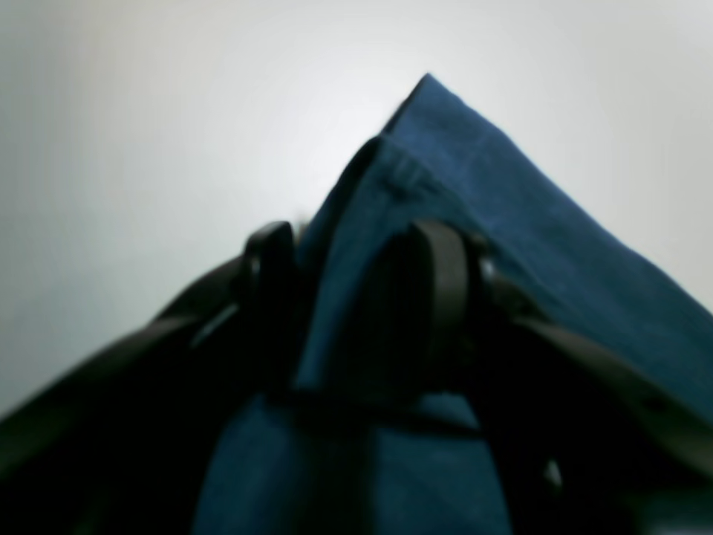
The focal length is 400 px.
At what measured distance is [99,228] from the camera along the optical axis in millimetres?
119

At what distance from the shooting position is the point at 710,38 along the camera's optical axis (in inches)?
8.73

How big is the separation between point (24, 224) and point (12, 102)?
3.7 centimetres

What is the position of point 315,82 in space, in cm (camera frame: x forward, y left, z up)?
(14.7, 1.5, 6.7)

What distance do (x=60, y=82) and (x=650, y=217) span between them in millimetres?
236

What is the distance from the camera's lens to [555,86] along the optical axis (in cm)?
18.2

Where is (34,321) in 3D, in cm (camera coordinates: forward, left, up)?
(11.0, 8.9, -1.5)

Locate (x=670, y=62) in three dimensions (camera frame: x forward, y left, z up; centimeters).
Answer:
(20.8, -16.3, 10.6)

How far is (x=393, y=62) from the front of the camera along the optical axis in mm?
158

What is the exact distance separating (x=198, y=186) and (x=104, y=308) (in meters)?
0.046

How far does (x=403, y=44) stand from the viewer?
161 mm

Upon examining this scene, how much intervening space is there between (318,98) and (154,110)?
2.17 inches

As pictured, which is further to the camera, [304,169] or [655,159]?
[655,159]

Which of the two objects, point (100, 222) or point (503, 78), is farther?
point (503, 78)

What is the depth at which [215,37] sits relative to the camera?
0.456ft

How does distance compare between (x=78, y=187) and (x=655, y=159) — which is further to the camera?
(x=655, y=159)

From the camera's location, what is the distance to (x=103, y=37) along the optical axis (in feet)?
0.420

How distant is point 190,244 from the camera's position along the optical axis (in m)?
0.126

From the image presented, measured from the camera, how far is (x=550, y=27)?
187 millimetres

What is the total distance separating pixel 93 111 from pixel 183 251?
0.167 feet

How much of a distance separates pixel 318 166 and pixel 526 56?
0.372 ft
